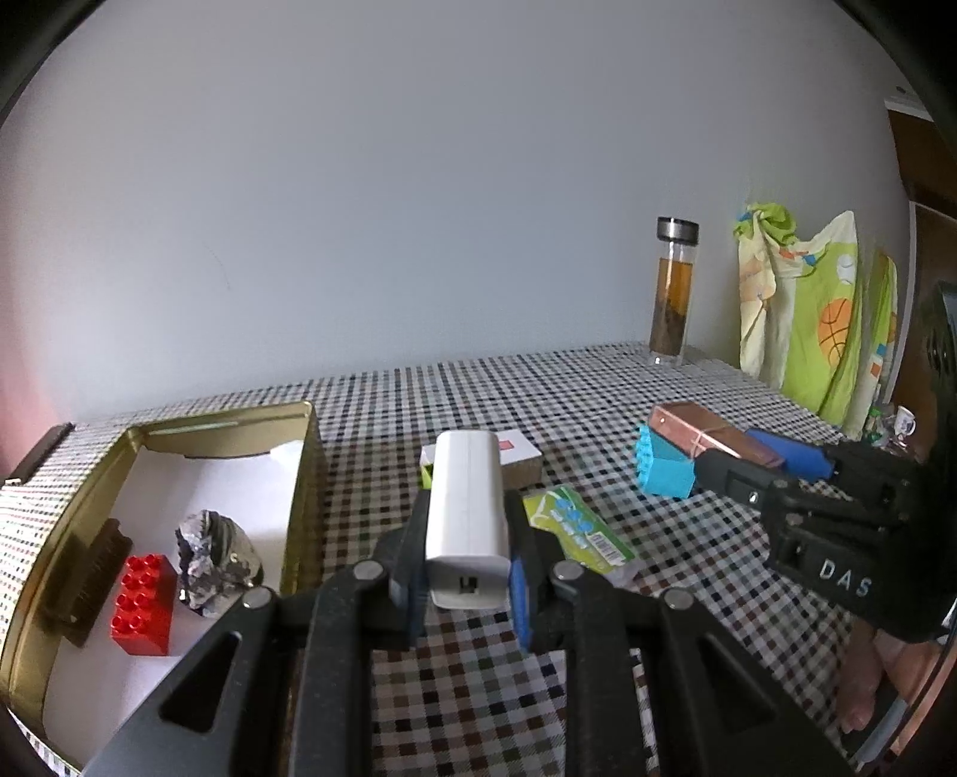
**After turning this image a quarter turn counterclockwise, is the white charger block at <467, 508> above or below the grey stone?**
above

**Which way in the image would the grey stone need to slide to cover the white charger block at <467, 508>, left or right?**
right

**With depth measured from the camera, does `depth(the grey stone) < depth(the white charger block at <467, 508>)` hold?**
no

